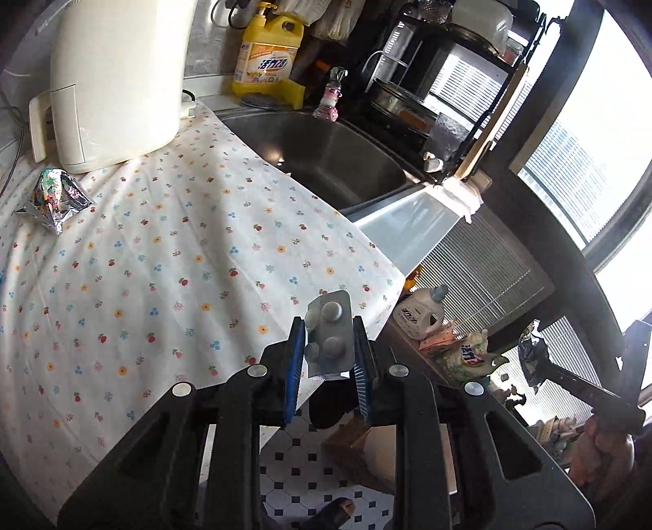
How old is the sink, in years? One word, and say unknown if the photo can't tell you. Unknown
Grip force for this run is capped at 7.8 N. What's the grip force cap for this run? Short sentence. The grip force cap is 7.8 N.
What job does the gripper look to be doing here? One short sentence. It seems to be handling a pill blister pack over a table.
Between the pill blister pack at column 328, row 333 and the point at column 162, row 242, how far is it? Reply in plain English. Estimated: 18.3 cm.
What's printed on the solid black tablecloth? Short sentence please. The tablecloth isn't solid black; it's white with a small colourful floral print.
